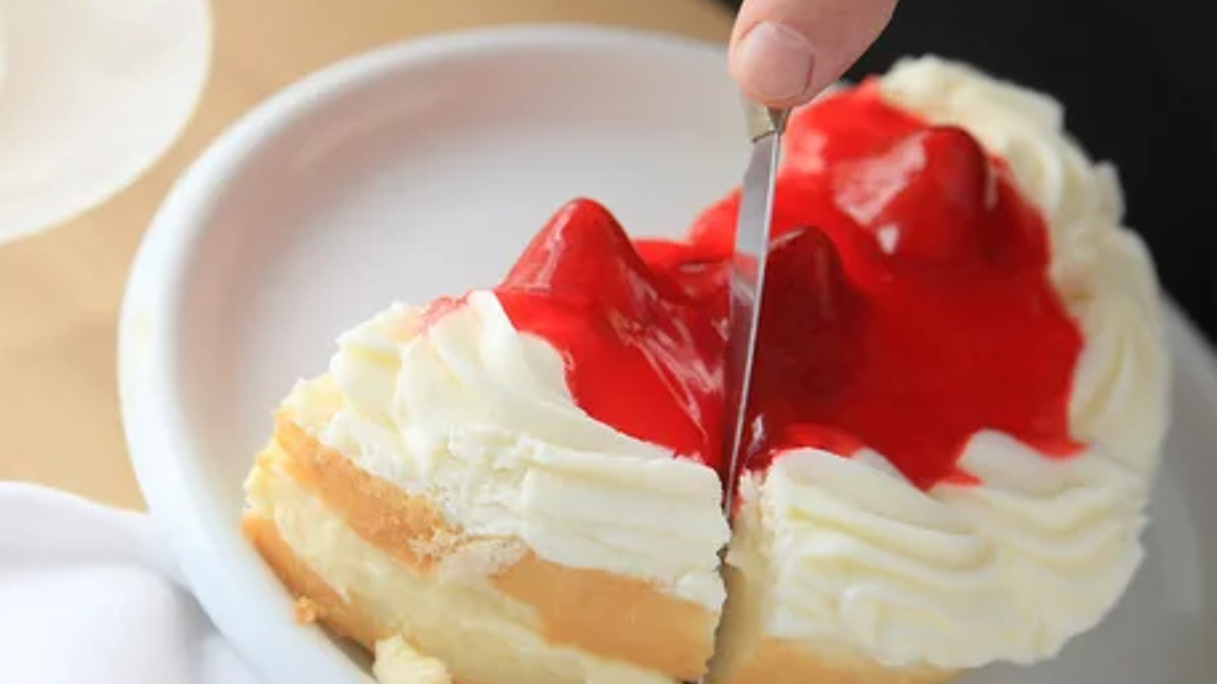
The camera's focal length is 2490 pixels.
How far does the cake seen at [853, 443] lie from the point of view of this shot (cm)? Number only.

42.8

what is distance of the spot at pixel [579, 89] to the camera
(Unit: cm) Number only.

53.9

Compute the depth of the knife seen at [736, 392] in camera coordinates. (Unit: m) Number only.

0.422

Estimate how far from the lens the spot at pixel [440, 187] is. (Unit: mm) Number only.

515

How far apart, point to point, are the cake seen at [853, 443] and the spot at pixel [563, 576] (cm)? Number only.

5.8

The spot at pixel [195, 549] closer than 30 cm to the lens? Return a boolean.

false

